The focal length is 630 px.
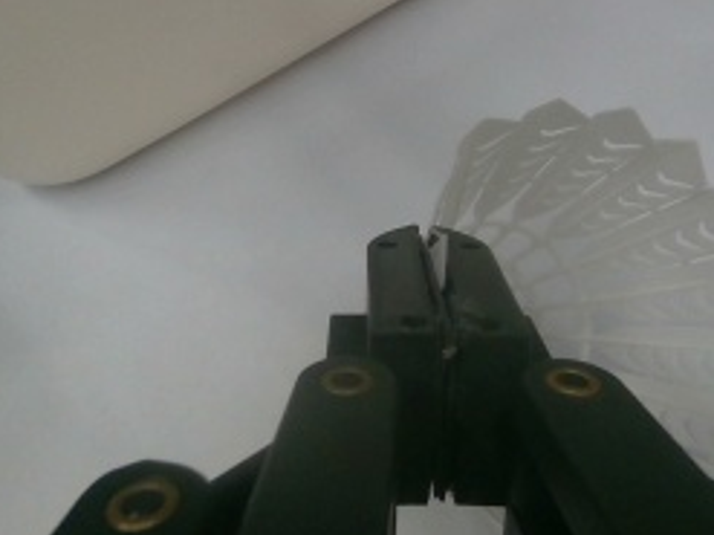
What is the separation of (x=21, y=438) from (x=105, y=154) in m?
0.085

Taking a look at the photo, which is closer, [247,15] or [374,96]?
[247,15]

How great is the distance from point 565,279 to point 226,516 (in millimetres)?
119

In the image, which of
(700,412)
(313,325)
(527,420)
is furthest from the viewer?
(313,325)

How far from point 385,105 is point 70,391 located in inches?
5.18

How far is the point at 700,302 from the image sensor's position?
148 mm

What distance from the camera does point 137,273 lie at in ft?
0.628

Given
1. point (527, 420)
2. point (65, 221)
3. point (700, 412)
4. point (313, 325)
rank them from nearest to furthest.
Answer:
1. point (527, 420)
2. point (700, 412)
3. point (313, 325)
4. point (65, 221)

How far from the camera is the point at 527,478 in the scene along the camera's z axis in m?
0.073

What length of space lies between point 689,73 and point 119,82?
182 mm

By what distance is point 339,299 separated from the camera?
0.602 ft

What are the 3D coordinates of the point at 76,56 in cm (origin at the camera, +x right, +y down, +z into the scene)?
(-7.2, -5.4, 15.9)

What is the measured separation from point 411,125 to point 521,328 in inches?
5.48

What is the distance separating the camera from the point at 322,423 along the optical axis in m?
0.067

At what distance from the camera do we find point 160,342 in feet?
0.596

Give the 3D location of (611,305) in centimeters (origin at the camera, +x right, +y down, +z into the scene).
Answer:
(6.4, 0.9, 15.7)

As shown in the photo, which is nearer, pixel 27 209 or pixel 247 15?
pixel 247 15

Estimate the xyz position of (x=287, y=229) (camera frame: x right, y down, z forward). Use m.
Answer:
(-0.021, -0.012, 0.194)

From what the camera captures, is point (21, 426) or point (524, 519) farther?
point (21, 426)

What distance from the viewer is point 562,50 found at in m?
0.216

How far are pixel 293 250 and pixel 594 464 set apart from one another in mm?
140

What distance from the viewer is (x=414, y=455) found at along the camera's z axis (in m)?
0.080

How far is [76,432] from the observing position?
173 mm
